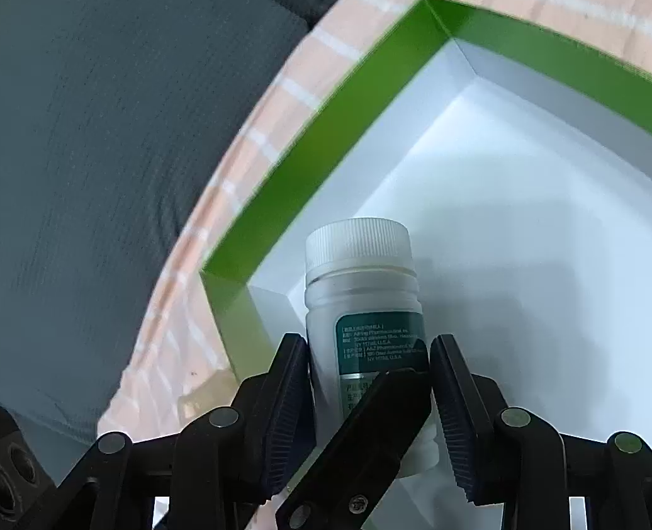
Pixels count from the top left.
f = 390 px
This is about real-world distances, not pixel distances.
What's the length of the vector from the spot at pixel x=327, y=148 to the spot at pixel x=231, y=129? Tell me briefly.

~162 mm

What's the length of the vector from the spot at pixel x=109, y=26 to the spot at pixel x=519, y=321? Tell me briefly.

~356 mm

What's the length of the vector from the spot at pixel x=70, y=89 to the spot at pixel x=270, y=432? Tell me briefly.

~321 mm

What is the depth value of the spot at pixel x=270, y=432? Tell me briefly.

The camera is 76 mm from the spot at pixel x=270, y=432.

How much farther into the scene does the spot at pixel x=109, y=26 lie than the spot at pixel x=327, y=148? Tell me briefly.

I'd say 52 mm.

